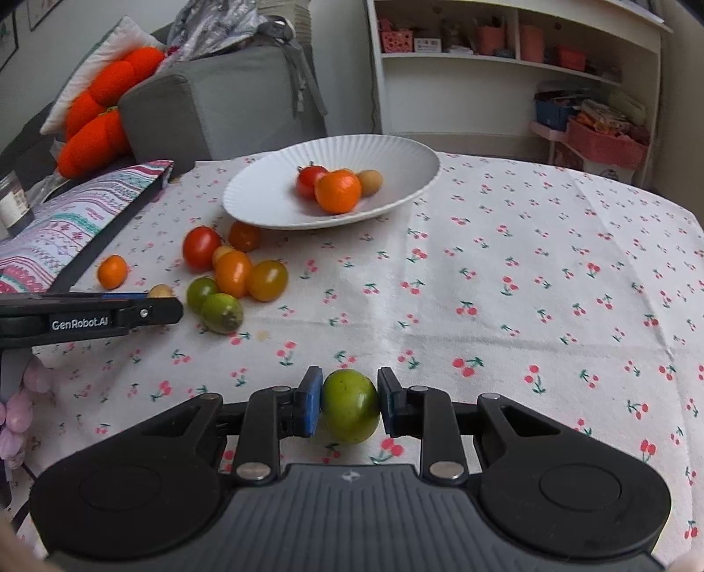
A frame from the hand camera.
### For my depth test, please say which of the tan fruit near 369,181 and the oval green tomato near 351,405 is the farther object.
the tan fruit

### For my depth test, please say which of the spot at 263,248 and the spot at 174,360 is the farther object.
the spot at 263,248

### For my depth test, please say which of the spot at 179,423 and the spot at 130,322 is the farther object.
the spot at 130,322

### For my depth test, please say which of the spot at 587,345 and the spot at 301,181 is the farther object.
the spot at 301,181

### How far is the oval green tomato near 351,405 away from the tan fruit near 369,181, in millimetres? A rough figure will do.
approx. 239 mm

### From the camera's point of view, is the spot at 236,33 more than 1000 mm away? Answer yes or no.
no

